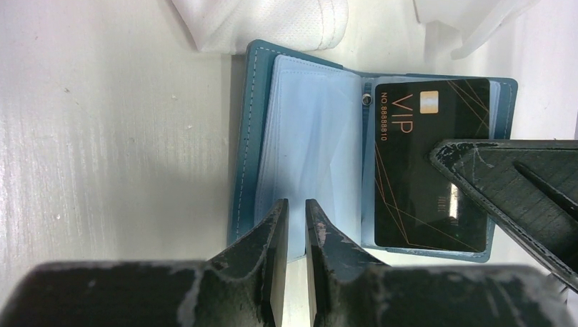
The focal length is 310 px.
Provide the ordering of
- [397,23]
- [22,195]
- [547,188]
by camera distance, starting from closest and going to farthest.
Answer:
[22,195] → [547,188] → [397,23]

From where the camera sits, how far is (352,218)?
0.552 feet

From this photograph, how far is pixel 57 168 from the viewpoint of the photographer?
0.10 metres

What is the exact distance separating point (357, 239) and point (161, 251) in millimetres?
100

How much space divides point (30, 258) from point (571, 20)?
54.6cm

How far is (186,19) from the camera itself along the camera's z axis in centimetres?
11.6

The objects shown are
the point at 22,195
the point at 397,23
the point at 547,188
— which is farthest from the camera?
the point at 397,23

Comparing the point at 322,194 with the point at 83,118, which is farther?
the point at 322,194

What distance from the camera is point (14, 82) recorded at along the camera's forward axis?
0.10m

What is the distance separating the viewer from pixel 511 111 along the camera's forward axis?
6.06 inches

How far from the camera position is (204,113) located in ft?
0.43

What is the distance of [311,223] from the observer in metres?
0.11

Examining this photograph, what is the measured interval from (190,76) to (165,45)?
14mm

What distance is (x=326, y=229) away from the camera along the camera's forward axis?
3.97 inches

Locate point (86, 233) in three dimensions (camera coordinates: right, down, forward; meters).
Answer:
(-0.072, 0.025, 0.111)

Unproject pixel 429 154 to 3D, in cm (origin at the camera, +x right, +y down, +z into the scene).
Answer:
(6.9, -0.4, 14.9)

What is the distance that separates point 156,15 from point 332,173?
4.09 inches

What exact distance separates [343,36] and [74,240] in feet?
0.49

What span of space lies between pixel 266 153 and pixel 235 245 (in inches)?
2.21

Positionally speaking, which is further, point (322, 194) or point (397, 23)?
point (397, 23)

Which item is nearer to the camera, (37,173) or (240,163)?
(37,173)

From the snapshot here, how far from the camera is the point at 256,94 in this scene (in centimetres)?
13.1

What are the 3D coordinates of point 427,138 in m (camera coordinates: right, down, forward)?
(0.069, -0.012, 0.150)
